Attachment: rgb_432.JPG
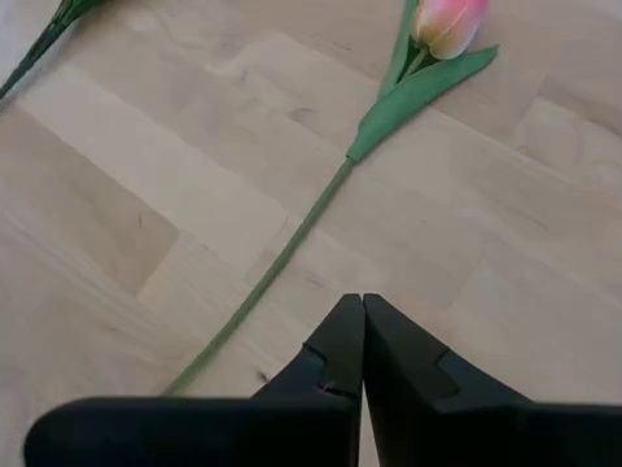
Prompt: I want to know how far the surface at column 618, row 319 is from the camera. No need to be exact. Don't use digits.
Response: One hundred eighty-nine millimetres.

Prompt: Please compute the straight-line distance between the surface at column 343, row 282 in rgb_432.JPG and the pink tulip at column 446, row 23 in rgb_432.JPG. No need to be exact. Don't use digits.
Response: One hundred forty-four millimetres.

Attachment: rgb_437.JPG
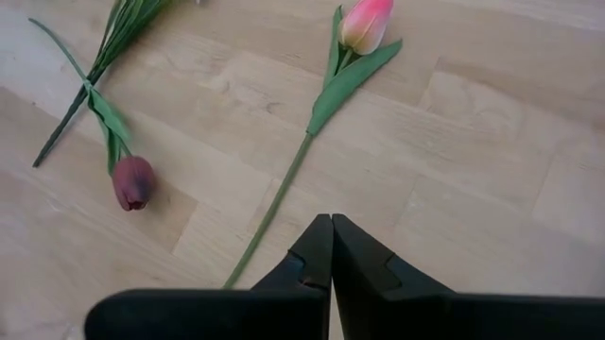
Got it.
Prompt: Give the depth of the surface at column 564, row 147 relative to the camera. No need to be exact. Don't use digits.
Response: One hundred ninety-seven millimetres.

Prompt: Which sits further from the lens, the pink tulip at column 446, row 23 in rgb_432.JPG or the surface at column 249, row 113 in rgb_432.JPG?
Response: The surface at column 249, row 113 in rgb_432.JPG.

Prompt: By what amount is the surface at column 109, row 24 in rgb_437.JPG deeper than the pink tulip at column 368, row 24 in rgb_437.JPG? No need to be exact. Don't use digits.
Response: Ninety-five millimetres.

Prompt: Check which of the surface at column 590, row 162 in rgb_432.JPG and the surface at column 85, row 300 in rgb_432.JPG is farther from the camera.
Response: The surface at column 85, row 300 in rgb_432.JPG.

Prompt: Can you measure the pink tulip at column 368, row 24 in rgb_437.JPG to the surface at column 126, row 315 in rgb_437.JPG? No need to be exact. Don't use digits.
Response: Two hundred thirty-two millimetres.

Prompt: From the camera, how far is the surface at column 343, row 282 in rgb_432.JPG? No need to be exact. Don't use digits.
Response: Two hundred twenty-three millimetres.

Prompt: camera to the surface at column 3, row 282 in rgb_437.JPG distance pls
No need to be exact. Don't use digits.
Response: Two hundred eighty-nine millimetres.

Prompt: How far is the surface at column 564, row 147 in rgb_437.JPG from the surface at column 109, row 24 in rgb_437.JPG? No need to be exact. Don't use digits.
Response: Four hundred fifteen millimetres.

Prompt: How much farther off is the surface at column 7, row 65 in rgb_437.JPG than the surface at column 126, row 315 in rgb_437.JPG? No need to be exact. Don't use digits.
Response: Three hundred forty millimetres.

